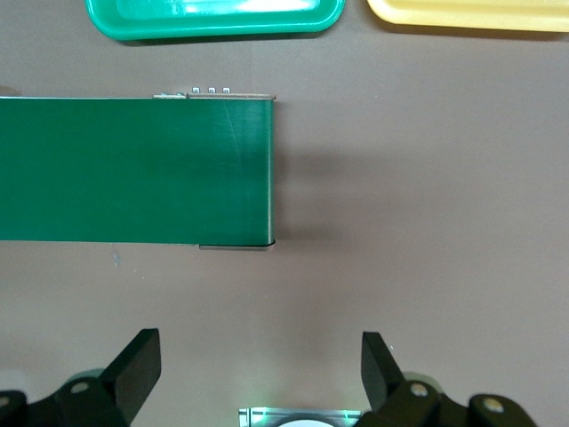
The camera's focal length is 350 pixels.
1. How far are the fingers' ends from the yellow tray at <536, 15>? (Unit: inches) A rough figure will do. Digits only.
16
2. how far to strafe and how far to raise or lower to aim at the green tray at <125, 20>
(Unit: inches) A rough figure will do. Digits only. Positive means right and down.
(-6, -9)
3. How much more must the gripper move forward for its fingers to be level with the green tray at <125, 20>? (Unit: inches) A rough figure will do. Digits only.
9
